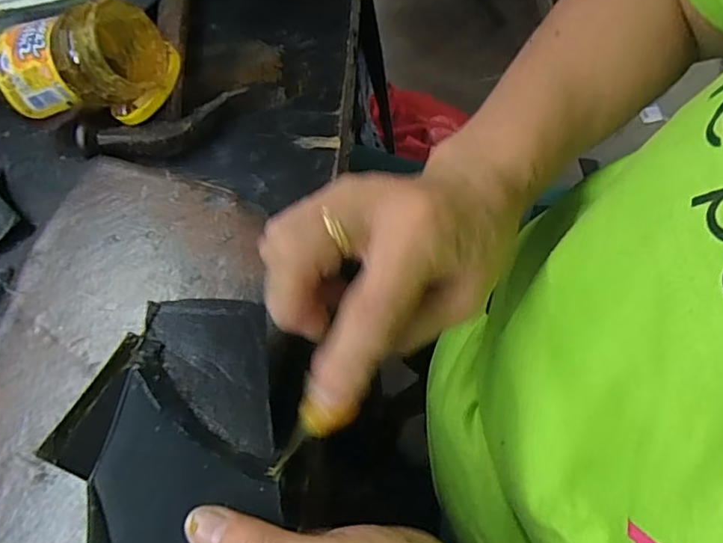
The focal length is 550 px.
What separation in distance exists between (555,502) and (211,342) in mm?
175

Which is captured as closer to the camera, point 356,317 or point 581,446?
point 356,317

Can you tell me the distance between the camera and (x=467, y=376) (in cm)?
34.5

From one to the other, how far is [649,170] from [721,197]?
40 millimetres

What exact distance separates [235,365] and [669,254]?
0.192 metres

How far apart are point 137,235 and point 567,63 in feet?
0.882

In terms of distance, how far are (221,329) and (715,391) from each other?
0.208 metres

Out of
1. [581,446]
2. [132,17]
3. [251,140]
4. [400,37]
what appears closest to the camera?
[581,446]

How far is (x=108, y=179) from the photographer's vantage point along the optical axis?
0.358 metres

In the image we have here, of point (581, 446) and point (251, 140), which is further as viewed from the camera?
point (251, 140)

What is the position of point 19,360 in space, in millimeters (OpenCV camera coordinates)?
(-196, 51, 318)

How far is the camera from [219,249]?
338 millimetres

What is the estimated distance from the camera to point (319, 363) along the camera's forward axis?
205mm

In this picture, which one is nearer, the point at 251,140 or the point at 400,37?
the point at 251,140

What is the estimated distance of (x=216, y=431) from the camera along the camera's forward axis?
245 millimetres

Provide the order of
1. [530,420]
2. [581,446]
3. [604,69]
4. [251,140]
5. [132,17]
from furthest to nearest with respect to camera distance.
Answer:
[251,140], [132,17], [604,69], [530,420], [581,446]

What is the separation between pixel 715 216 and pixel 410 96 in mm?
953

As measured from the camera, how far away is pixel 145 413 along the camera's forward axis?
24.3 centimetres

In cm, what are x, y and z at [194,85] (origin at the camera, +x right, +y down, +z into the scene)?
(-12.3, -13.6, 40.7)

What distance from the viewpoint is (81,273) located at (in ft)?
1.101

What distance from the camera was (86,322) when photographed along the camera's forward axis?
32.5cm

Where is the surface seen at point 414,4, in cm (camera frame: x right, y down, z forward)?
(12.8, -64.5, 134.3)

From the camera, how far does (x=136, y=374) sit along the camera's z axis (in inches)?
9.91
